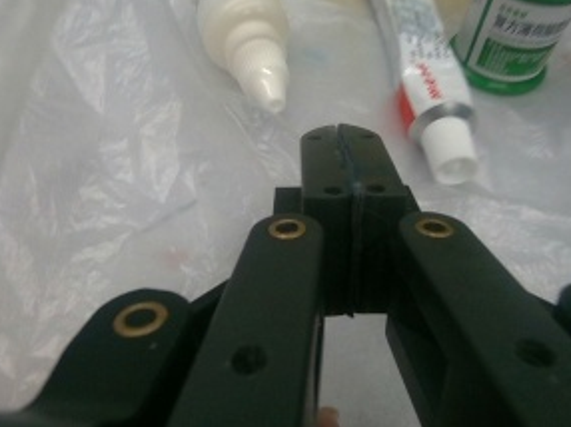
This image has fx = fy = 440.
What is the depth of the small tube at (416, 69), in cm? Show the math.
Physical span: about 2.2 cm
Edge pixels: (395, 76), (455, 59)
Apparent span = sqrt((455 - 395)^2 + (76 - 59)^2) = 62 px
Distance from the camera = focal length * physical span / apparent span = 440 * 2.2 / 62 = 15.6 cm
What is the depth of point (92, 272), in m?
0.117
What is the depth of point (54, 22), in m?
0.167
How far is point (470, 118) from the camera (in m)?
0.135
